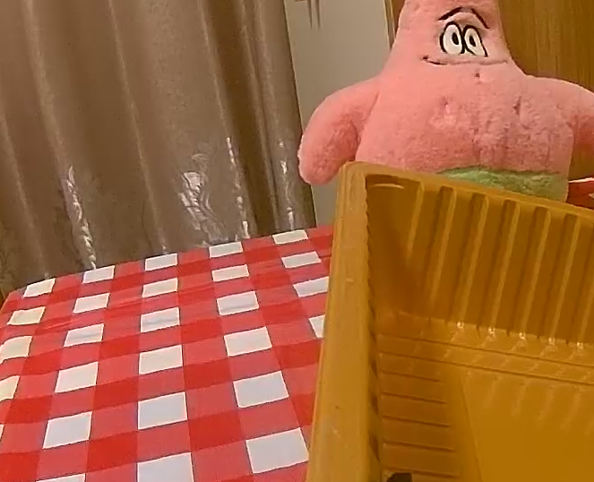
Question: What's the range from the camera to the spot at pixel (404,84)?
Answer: The camera sees the spot at pixel (404,84) at a depth of 18.1 inches.

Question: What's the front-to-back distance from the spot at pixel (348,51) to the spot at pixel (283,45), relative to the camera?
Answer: The depth of the spot at pixel (283,45) exceeds that of the spot at pixel (348,51) by 22.3 inches.

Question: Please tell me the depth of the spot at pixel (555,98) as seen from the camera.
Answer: The distance between the camera and the spot at pixel (555,98) comes out to 18.2 inches.

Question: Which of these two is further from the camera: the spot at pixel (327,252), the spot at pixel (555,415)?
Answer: Measured from the camera, the farther of the spot at pixel (327,252) and the spot at pixel (555,415) is the spot at pixel (327,252).

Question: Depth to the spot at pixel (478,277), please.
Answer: The distance between the camera and the spot at pixel (478,277) comes out to 12.3 inches.

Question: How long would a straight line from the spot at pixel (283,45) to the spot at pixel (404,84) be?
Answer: The spot at pixel (283,45) and the spot at pixel (404,84) are 35.5 inches apart.

